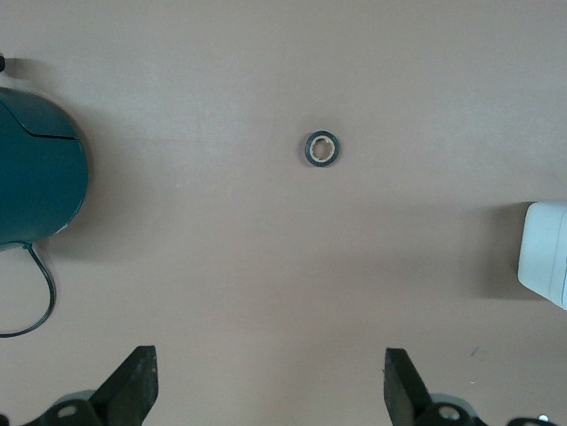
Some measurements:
> What's the z-distance of the point at x=116, y=201 from the camera in m? Round it.
0.62
> distance from camera to the point at x=307, y=98 in m? Round it.
0.59
> Depth to the point at x=247, y=68, please. Give it in m. Round it.
0.59
> Work out how far the point at x=251, y=313 is from the camera's viewpoint. Give it in m. Round it.
0.64
> How far into the scene is the point at x=483, y=251, counting from the camera in m? Round it.
0.62
> If I'm looking through this camera, how far away is the point at x=59, y=13 in m? Round it.
0.58
> How far does the point at x=397, y=294 lie from the point of view of this shot in m? Round it.
0.63
> Compute the norm of the vector from the point at x=397, y=294 to the point at x=251, y=313. Give it in m. Round it.
0.25
